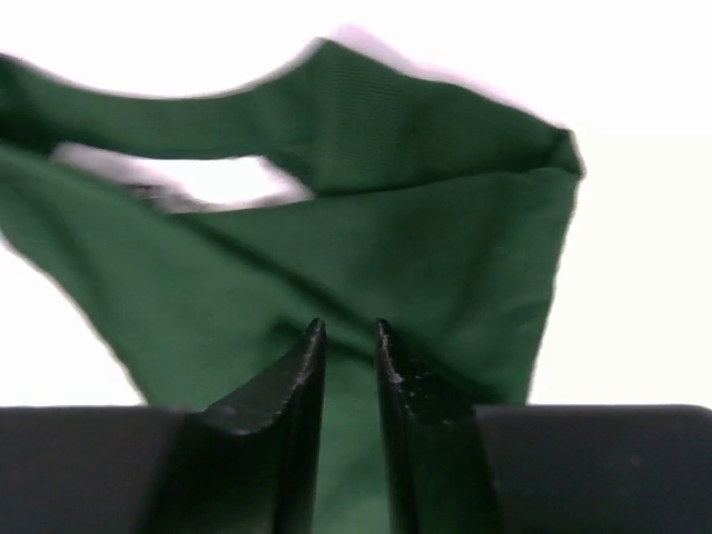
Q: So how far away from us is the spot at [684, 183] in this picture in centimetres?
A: 13.7
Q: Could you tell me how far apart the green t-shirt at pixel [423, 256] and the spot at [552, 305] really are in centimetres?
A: 5.2
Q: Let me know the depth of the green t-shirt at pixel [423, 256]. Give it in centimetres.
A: 16.9
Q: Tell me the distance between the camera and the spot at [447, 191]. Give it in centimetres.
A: 15.7
